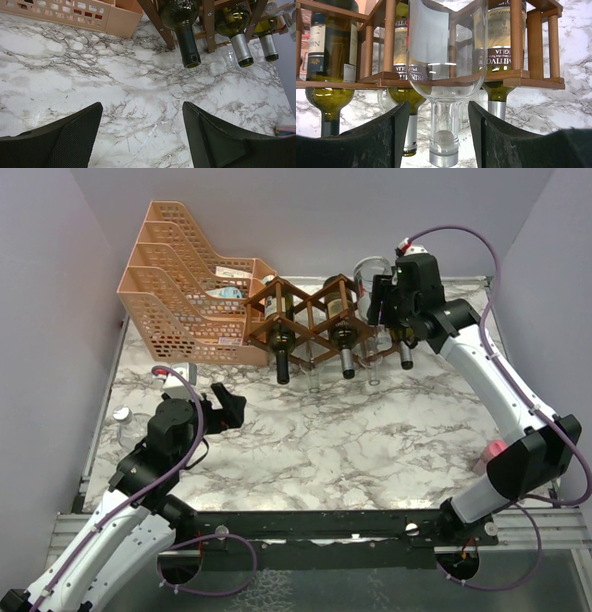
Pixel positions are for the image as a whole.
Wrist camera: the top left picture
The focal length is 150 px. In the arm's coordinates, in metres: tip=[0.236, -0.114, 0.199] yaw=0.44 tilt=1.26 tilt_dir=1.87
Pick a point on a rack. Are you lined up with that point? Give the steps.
Rack: at (209, 21)
Spot straight below the gripper: (108, 124)
Offset right in the picture ≈ 0.179 m
Offset up in the picture ≈ 0.218 m
Picture right, in the arm's axes = (cos(yaw), sin(yaw)) = (cos(0.44), sin(0.44)) = (0.905, 0.426)
Picture up, in the arm's axes = (-sin(yaw), cos(yaw)) = (-0.426, 0.905)
Move = offset right × picture right + offset up × picture up = 0.179 × (0.905, 0.426) + 0.218 × (-0.426, 0.905) = (0.069, 0.274) m
Goal = tip + move = (0.236, -0.114) + (0.069, 0.274) = (0.305, 0.160) m
Length of the move = √(0.069² + 0.274²) = 0.283 m
Lined up (within 0.02 m)? 0.283 ≥ 0.02, so no
